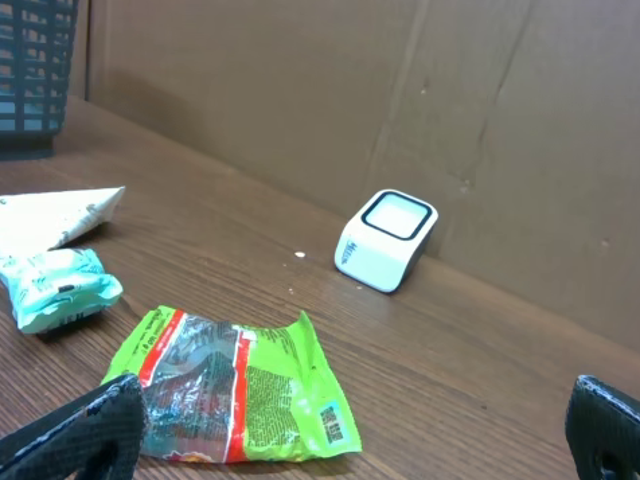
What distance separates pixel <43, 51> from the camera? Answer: roughly 0.584 m
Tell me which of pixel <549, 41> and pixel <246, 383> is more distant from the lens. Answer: pixel <549, 41>
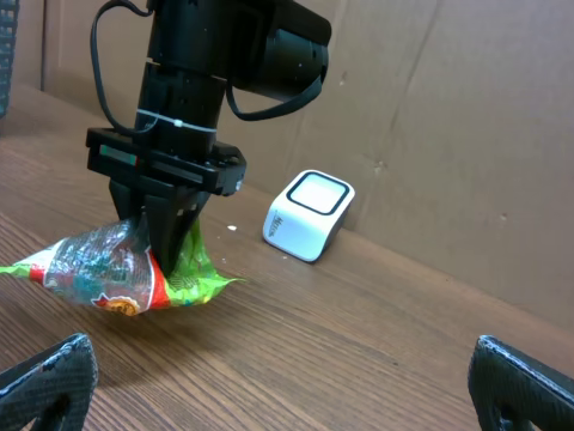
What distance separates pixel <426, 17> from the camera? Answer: roughly 0.542 m
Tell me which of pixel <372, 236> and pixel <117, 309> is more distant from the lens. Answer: pixel <372, 236>
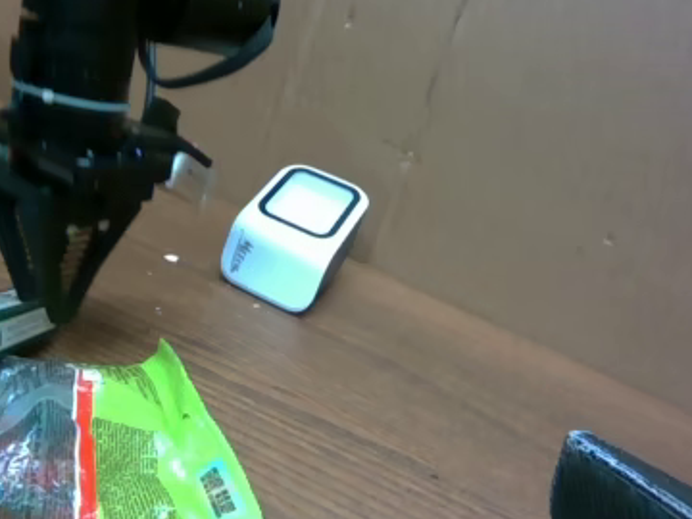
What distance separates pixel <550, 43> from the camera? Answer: roughly 0.565 m
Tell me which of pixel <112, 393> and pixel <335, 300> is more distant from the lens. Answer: pixel <335, 300>
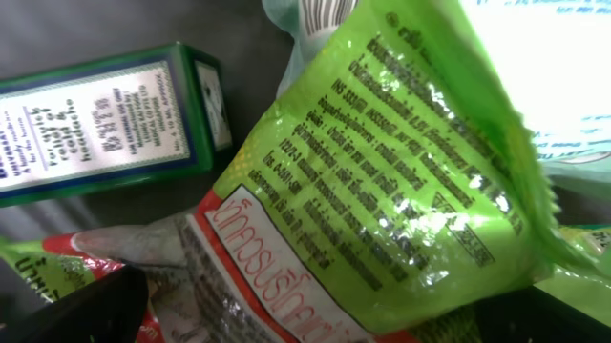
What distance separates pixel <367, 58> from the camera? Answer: roughly 0.067 m
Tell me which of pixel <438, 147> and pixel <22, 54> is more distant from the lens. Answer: pixel <22, 54>
